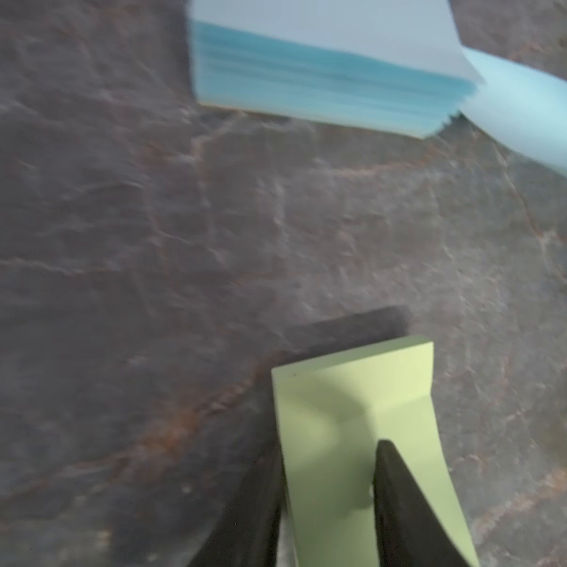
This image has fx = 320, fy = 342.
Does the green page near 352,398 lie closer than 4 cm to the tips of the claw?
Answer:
Yes.
